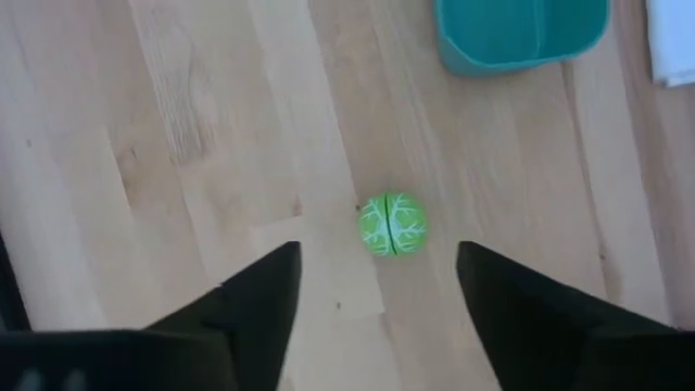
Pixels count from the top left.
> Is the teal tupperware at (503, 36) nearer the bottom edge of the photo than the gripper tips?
No
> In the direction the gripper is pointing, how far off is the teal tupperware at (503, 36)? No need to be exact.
Approx. 21 centimetres
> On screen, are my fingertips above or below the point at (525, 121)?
Below
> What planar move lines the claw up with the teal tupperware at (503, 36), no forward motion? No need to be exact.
Right by 11 centimetres; up by 8 centimetres
